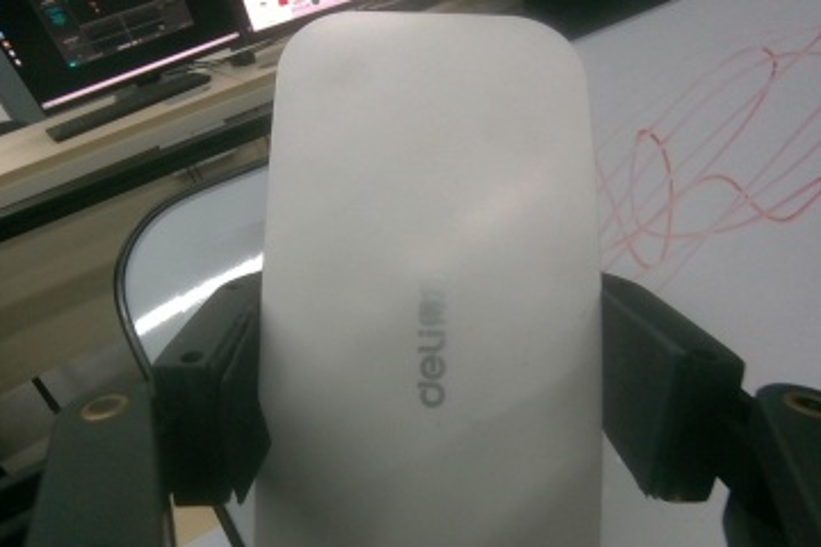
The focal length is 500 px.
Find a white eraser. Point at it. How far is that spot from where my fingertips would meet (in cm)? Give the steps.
Where the fingertips would meet: pixel (418, 306), depth ≈ 11.4 cm
White eraser: pixel (432, 386), depth ≈ 8.5 cm
Forward = object depth − fingertip depth = 8.5 − 11.4 = -2.9 cm
Right of the fingertips ≈ 0.0 cm
Down from the fingertips ≈ 1.2 cm
Distance = √(forward² + right² + down²) = √((-2.9)² + 0.0² + 1.2²) = 3.1 cm
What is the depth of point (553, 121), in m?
0.091
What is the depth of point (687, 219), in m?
0.194
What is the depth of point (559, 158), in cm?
9.0
